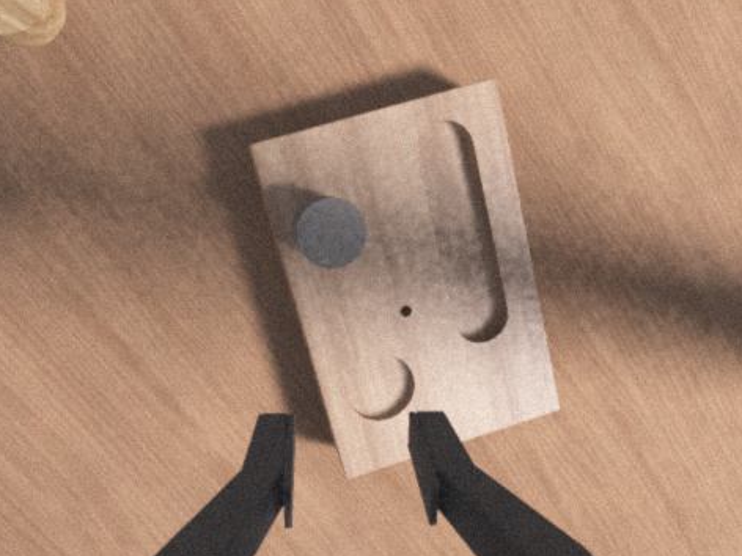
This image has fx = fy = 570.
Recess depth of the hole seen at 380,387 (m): 0.006
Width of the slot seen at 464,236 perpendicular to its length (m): 0.029
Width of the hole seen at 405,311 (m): 0.006
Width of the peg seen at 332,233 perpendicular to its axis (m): 0.031
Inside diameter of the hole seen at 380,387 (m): 0.036
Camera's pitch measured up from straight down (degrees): 16
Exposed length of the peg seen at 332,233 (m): 0.027
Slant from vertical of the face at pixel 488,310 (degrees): 90
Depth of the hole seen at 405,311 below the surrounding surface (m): 0.009
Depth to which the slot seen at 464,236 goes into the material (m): 0.008
